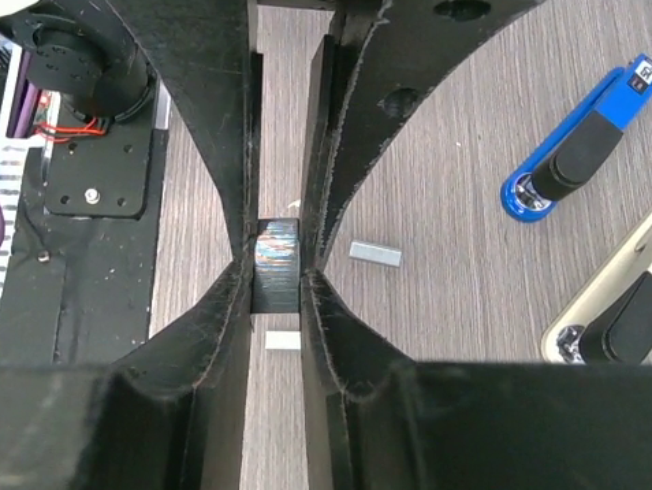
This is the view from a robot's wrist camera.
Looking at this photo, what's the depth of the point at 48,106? Maybe 0.379 m.
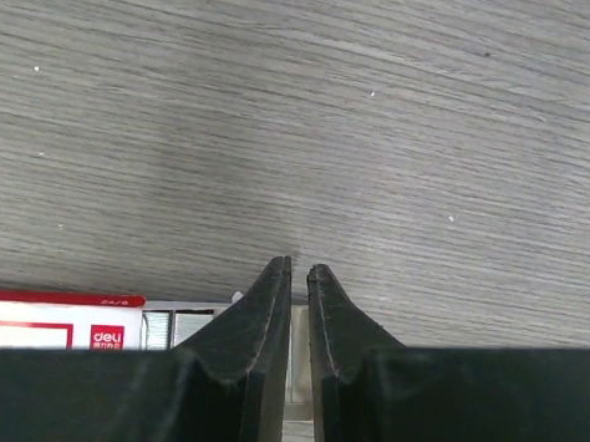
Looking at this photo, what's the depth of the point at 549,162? Maybe 0.179 m.
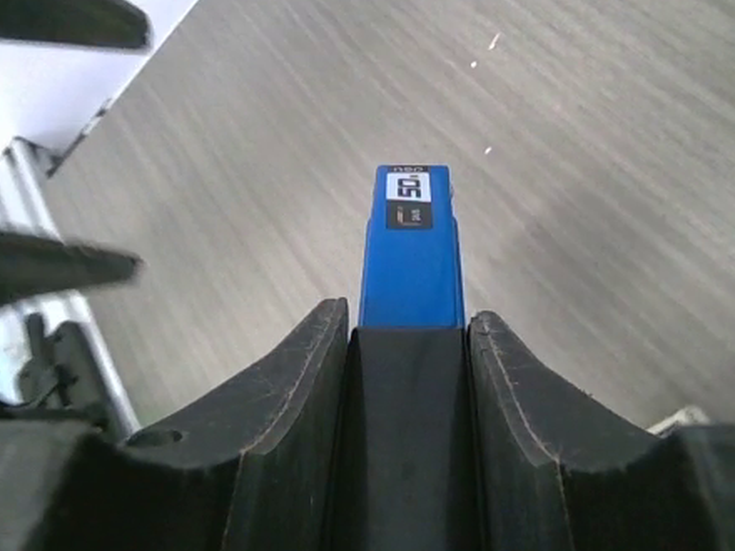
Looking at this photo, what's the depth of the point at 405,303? Maybe 0.163 m.
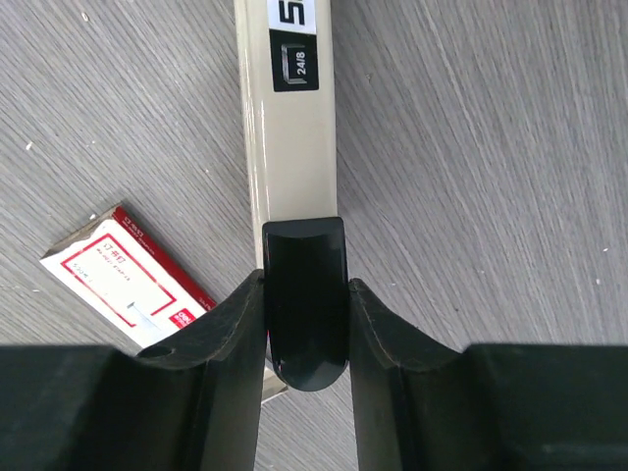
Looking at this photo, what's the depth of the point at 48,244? Maybe 0.167 m.
